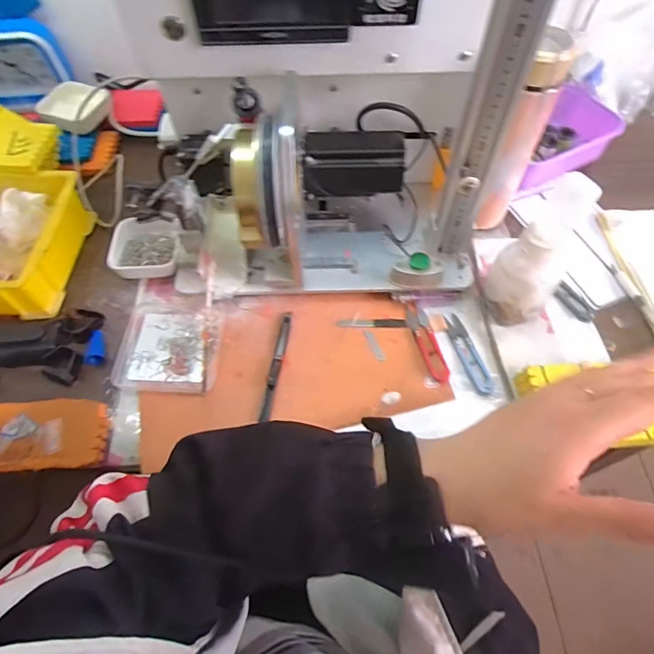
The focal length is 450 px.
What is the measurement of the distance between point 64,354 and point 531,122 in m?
0.539

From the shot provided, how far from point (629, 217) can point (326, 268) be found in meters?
0.401

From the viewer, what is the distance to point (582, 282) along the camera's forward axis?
1.812 ft

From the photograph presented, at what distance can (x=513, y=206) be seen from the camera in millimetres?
591

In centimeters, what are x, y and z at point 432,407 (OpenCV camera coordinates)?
(10.8, 8.2, 46.3)

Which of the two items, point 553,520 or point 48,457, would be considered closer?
point 553,520

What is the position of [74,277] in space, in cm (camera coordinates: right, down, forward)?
(-31.8, -6.3, 57.0)

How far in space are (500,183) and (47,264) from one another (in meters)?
0.514

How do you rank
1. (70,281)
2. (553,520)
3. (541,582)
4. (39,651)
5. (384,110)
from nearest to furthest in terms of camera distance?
(39,651)
(553,520)
(384,110)
(70,281)
(541,582)

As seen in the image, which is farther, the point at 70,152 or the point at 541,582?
the point at 541,582

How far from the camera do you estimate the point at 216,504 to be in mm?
267

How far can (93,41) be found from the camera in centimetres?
73.1

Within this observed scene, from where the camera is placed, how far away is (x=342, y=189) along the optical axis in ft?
2.598

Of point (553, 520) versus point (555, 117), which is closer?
point (553, 520)

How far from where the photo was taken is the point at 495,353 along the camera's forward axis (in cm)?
50.2

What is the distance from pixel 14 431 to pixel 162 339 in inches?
6.56

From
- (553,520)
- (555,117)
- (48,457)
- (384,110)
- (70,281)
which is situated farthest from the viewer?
(555,117)

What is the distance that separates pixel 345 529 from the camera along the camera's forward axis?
0.268 metres

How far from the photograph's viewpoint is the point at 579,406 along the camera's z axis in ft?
0.837

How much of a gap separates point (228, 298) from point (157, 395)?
13.6 cm

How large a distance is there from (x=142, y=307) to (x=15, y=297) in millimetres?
130

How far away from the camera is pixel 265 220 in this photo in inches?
15.68

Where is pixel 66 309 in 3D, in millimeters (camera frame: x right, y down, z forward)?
(-310, -21, 539)
